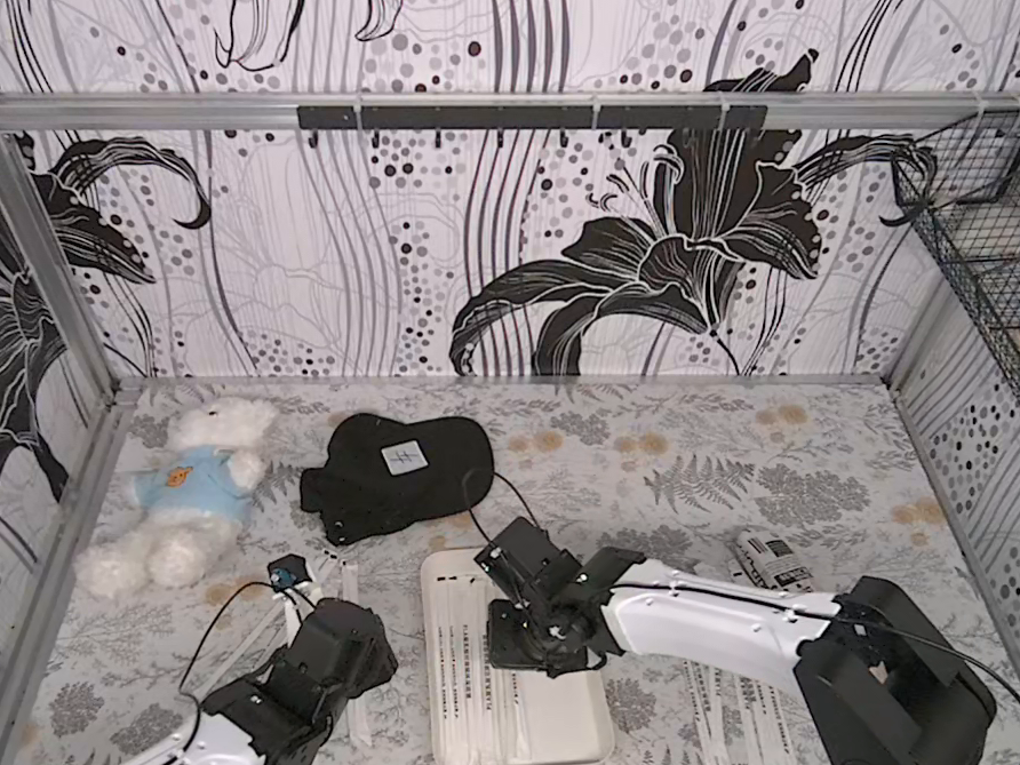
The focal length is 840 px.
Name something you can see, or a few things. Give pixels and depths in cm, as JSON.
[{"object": "white teddy bear blue shirt", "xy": [188, 522], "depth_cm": 100.2}, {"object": "black cap", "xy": [377, 475], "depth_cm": 108.7}]
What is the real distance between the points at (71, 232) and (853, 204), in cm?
100.2
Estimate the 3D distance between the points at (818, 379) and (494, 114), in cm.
66.6
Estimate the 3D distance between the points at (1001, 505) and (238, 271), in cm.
103.7
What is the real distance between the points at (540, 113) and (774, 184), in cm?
32.8
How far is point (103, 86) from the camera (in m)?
0.93
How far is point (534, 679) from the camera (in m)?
0.93
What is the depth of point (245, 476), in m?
0.99
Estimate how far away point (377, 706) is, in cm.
92.4
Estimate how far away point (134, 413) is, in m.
1.21
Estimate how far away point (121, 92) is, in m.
0.94
